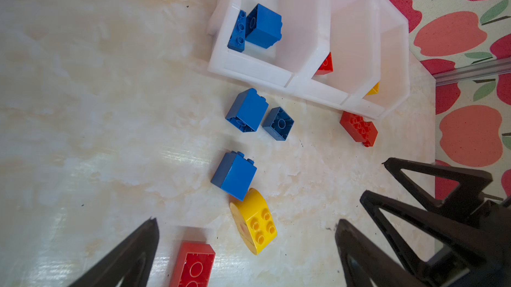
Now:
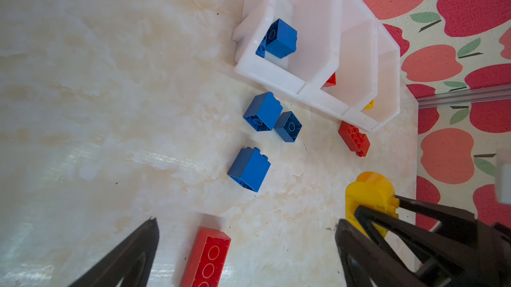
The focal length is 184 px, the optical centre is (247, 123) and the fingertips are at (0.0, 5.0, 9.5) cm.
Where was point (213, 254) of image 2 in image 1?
[196, 270]
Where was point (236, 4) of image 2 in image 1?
out of view
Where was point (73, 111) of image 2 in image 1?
[24, 134]
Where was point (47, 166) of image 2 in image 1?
[0, 196]
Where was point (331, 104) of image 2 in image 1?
[327, 94]
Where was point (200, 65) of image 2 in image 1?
[170, 66]
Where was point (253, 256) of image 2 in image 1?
[247, 265]
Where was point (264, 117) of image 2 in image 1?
[246, 117]
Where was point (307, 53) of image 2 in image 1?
[294, 40]
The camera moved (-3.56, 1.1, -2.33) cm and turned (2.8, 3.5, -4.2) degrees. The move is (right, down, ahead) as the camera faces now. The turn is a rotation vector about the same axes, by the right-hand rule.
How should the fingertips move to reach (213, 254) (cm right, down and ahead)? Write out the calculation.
In image 1: (196, 270)
Lens distortion: small
Corrected for the turn = (196, 270) rotated by (-2.8, -3.5, 4.2) degrees = (169, 284)
Shift in x = 169 - 213 = -44 px
Pixels from centre = 169 - 247 = -78 px
Depth = (focal length × move right - pixels from centre × move ahead) / shift = (184 × (-3.56) - (-78) × (-2.33)) / (-44) = (-655.04 - 181.74) / (-44) = -836.78 / (-44) = 19.0 cm
Right of the camera ≈ -3.5 cm
Down from the camera ≈ 12.7 cm
From the fingertips = (right, down, depth) - fingertips = (-3.5, 12.7, 19.0) - (0.0, 5.0, 9.5) = (-3.5, 7.7, 9.5) cm
Between the fingers? no
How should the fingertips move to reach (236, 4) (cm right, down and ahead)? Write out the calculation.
In image 1: out of view, so can't triangulate
Estimated depth ≈ 26.0 cm
Right of the camera ≈ -1.5 cm
Down from the camera ≈ -15.9 cm
From the fingertips = (right, down, depth) - fingertips = (-1.5, -15.9, 26.0) - (0.0, 5.0, 9.5) = (-1.5, -20.9, 16.5) cm
Between the fingers? no
